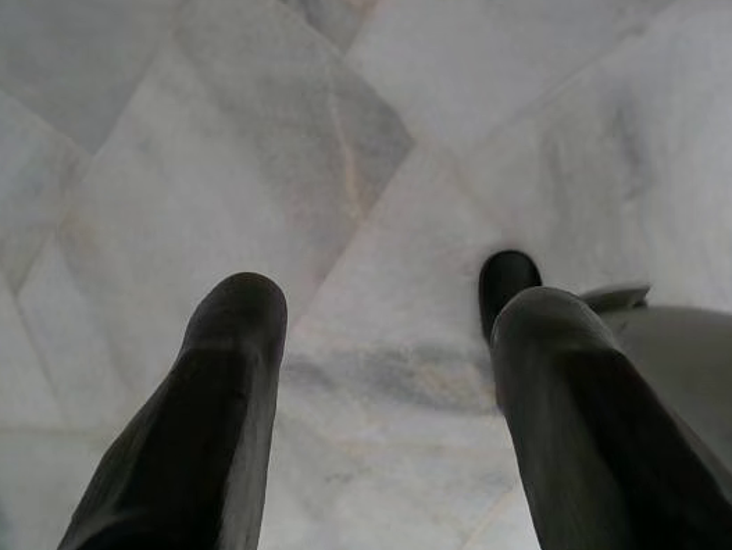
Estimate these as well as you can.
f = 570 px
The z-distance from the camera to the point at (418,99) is 64cm.
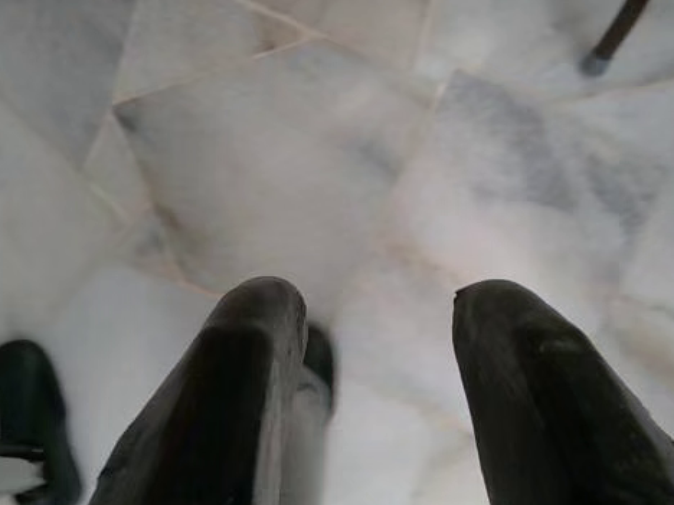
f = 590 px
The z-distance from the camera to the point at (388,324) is 64cm.
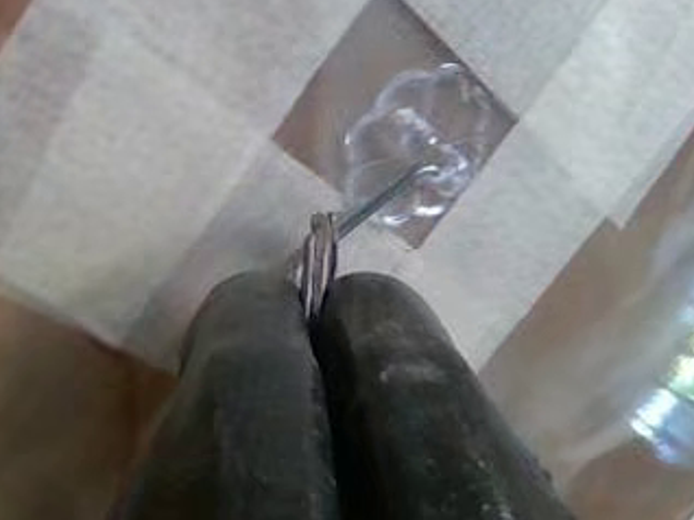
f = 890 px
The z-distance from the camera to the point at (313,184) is 11cm.
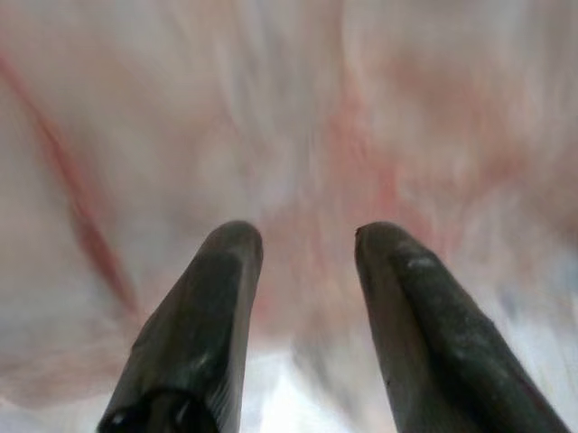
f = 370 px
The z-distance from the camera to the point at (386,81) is 20cm.
